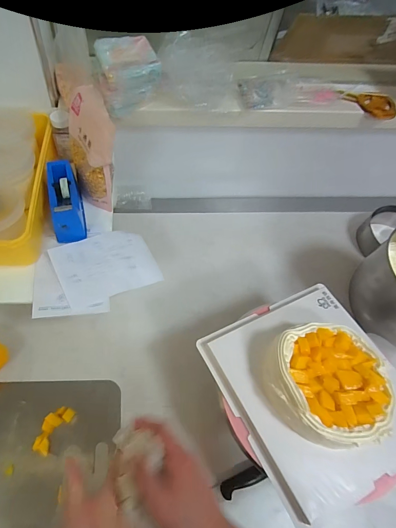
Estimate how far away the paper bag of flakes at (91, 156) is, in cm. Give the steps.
Edge pixels: (92, 84), (92, 204)
Actual size ~ 22.2 cm
Size in the image = 204 - 84 = 120 px
Focal length ~ 310 px
Distance = focal length * actual size / size in the image = 310 * 22.2 / 120 = 57.4 cm
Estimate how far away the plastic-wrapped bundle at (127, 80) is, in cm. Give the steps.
Edge pixels: (121, 36), (121, 116)
Actual size ~ 15.4 cm
Size in the image = 116 - 36 = 80 px
Distance = focal length * actual size / size in the image = 310 * 15.4 / 80 = 59.7 cm
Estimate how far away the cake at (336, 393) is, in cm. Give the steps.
Edge pixels: (263, 383), (392, 384)
Actual size ~ 19.1 cm
Size in the image = sqrt((392 - 263)**2 + (384 - 383)**2) = 129 px
Distance = focal length * actual size / size in the image = 310 * 19.1 / 129 = 45.9 cm
